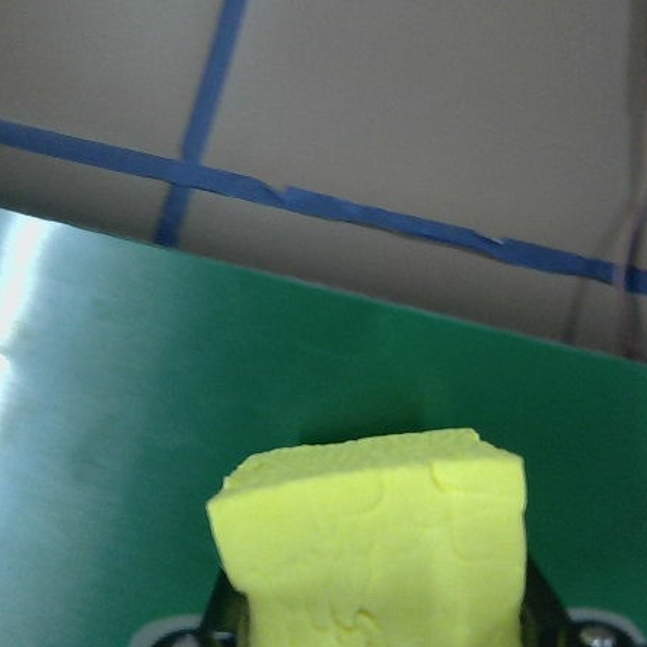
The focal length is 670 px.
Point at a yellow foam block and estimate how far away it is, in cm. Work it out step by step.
Pixel: (372, 550)
Edge pixels: (220, 554), (525, 554)
Size in the image = 525 - 220 = 305 px
Actual size: about 5.8 cm
Distance = focal length * actual size / size in the image = 670 * 5.8 / 305 = 12.7 cm
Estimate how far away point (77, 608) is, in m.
0.200
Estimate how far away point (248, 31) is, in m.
0.280
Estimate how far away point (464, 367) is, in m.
0.200
